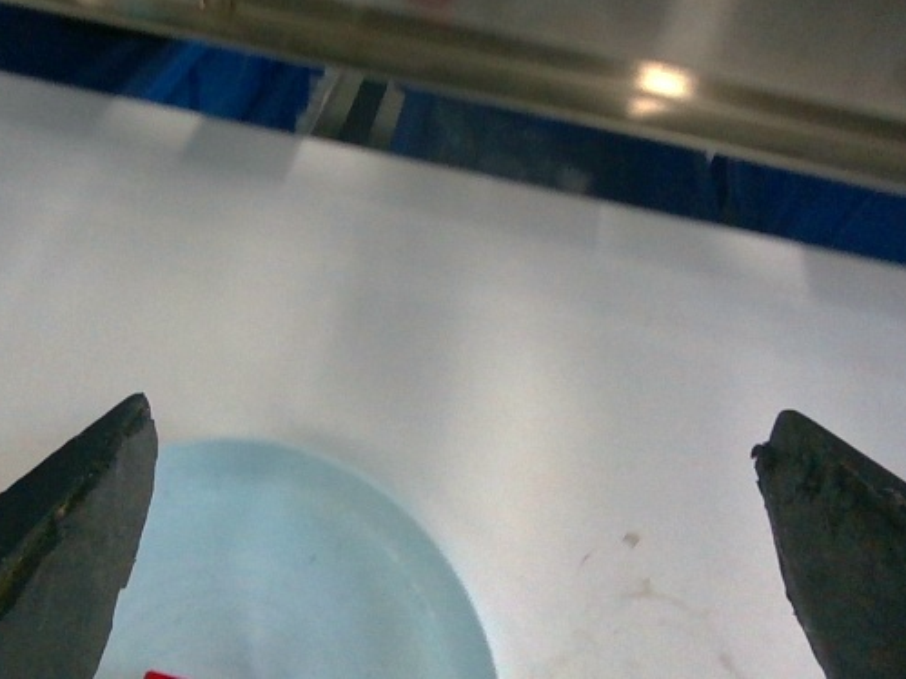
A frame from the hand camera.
Centering the tool tip on the light blue plate calls for a sideways translation of 5.2 centimeters left.
The light blue plate appears at a camera distance of 25.2 centimeters.
On the wrist cam picture, the light blue plate is away from where the fingers aim, vertically, by 15.0 centimeters down.
